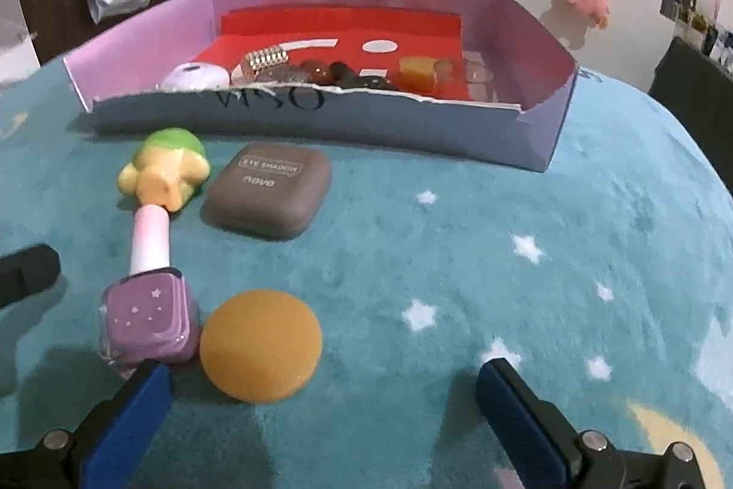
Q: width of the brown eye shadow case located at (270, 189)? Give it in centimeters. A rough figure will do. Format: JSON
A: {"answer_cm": 5}
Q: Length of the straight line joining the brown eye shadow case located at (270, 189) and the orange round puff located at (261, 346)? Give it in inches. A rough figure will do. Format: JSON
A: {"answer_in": 3}
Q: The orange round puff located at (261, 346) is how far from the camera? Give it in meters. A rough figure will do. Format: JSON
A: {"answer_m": 0.11}
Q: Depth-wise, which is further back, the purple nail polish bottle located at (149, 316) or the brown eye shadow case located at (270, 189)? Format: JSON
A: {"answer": "brown eye shadow case"}
